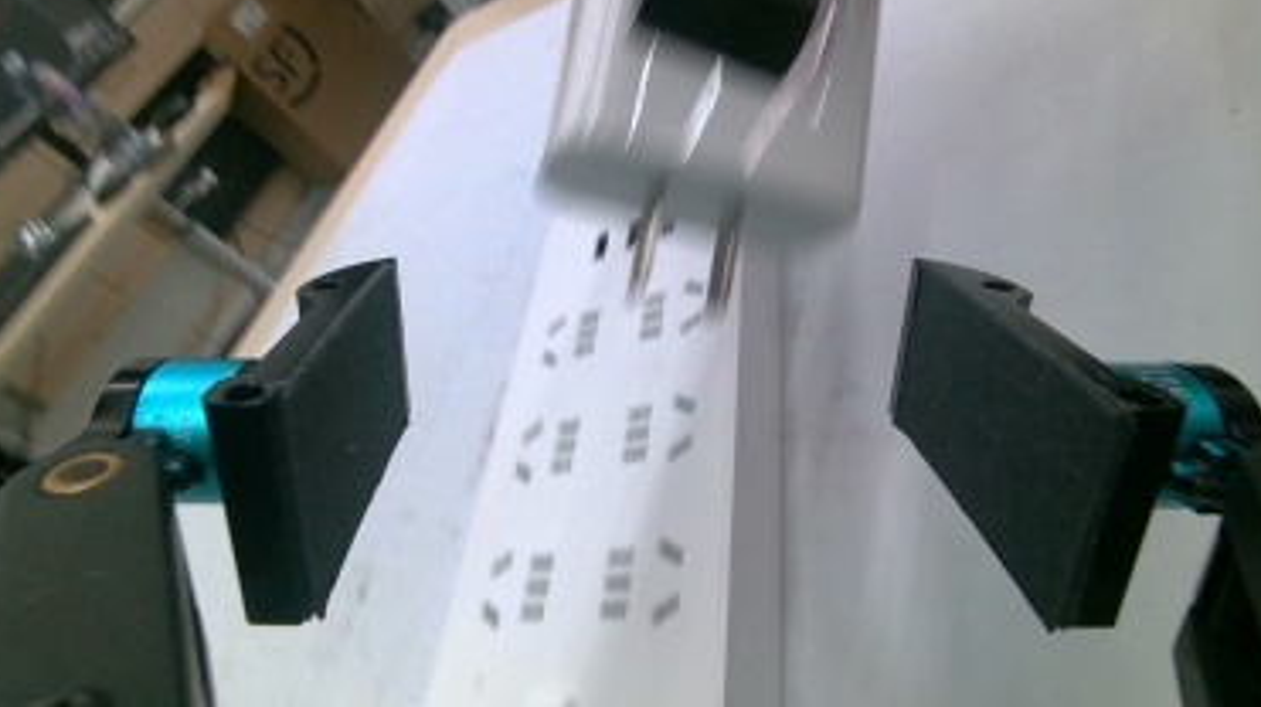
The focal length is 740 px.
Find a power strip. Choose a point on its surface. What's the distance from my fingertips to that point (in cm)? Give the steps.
Where the fingertips would meet: pixel (647, 348), depth ≈ 11.4 cm
Power strip: pixel (616, 606), depth ≈ 17.7 cm
Ahead = object depth − fingertip depth = 17.7 − 11.4 = 6.3 cm
Right of the fingertips ≈ -0.2 cm
Down from the fingertips ≈ 6.7 cm
Straight-line distance = √(ahead² + right² + down²) = √(6.3² + (-0.2)² + 6.7²) = 9.2 cm
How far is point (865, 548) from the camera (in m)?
0.18
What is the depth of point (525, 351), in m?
0.26
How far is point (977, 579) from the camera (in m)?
0.17
